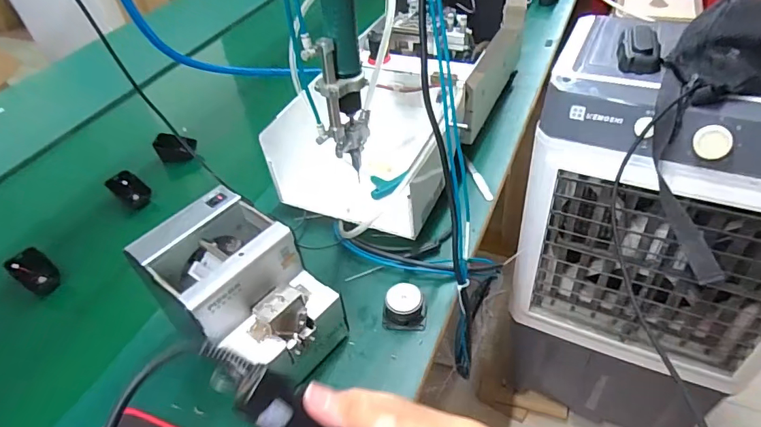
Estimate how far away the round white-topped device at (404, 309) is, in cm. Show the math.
Opposite edges: (404, 282), (404, 330)
Physical size ≈ 5.8 cm
Size in the image = 330 - 282 = 48 px
Focal length ≈ 470 px
Depth = focal length · physical size / size in the image = 470 · 5.8 / 48 = 56.8 cm
